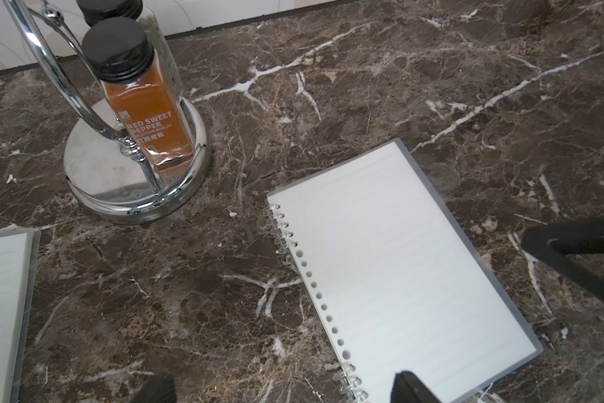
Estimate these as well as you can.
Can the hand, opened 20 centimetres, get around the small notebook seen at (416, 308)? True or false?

True

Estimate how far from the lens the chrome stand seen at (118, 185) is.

Its depth is about 27.9 centimetres.

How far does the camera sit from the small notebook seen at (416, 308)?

It's 25.4 centimetres away.

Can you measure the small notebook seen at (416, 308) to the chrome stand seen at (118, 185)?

Estimated: 28.8 centimetres.

